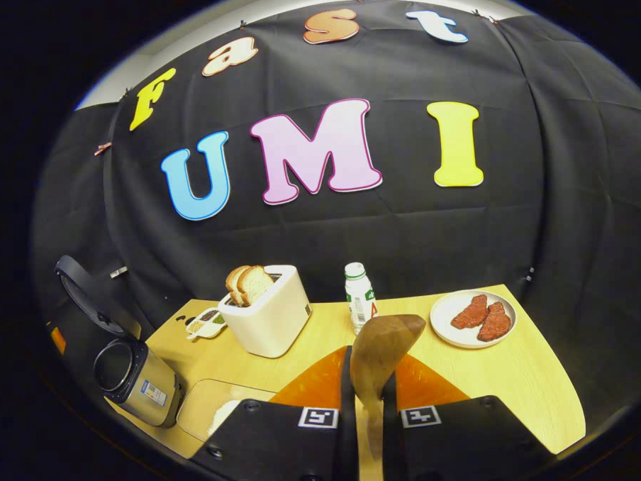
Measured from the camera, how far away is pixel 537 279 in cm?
56.9

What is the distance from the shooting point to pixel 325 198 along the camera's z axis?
2.313ft

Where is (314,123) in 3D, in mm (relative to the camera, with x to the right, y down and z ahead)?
(-37, -413, 632)

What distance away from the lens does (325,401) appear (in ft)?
0.245

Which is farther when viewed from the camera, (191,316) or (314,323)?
(191,316)

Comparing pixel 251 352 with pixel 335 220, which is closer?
pixel 251 352

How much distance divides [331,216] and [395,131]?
36.4 centimetres

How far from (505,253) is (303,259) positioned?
29.58 inches

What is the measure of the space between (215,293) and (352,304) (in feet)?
2.299

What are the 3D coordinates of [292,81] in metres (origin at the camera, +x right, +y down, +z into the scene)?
(-0.133, -0.606, 0.589)

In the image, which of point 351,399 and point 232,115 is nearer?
point 351,399

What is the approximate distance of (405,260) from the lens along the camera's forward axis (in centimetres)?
72.3

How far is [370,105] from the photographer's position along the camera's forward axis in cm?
58.0

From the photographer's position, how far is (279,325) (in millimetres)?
490

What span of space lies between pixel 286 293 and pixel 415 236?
1.470 feet

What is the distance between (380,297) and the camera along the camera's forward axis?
0.784 metres

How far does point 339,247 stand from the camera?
0.750 meters

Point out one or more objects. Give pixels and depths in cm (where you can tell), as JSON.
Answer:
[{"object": "wooden spoon", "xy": [376, 361], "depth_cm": 8.6}, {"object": "desk", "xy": [535, 383]}]
